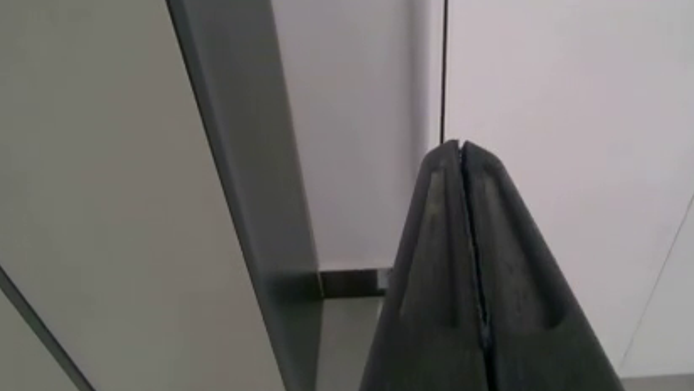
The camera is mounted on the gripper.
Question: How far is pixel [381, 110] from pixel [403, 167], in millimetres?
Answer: approx. 83 mm

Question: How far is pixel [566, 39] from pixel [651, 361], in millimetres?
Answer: approx. 381 mm

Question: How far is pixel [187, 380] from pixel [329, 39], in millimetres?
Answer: approx. 354 mm

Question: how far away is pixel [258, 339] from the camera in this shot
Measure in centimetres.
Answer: approx. 50.1 cm

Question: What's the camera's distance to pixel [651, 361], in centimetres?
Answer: approx. 51.9 cm

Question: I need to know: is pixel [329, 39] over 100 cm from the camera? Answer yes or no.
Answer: no

